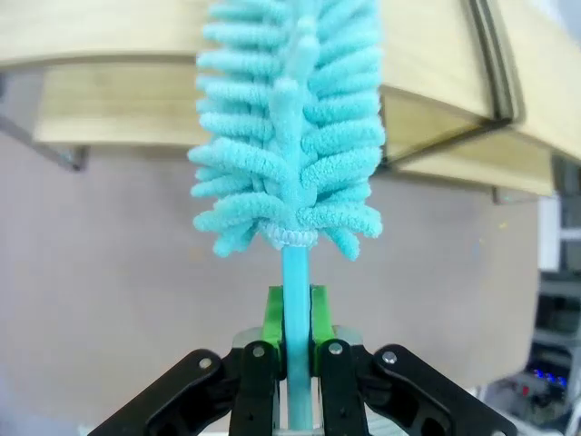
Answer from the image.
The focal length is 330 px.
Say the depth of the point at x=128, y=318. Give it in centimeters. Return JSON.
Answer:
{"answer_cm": 44.3}
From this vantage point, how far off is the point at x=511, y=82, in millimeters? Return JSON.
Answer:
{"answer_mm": 194}
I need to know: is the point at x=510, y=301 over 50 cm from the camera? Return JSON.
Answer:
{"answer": true}
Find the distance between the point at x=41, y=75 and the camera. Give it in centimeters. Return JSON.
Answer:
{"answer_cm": 40.1}
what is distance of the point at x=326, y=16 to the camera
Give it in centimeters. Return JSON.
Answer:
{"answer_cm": 10.9}
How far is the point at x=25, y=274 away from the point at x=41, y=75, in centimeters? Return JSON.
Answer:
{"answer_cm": 33.0}
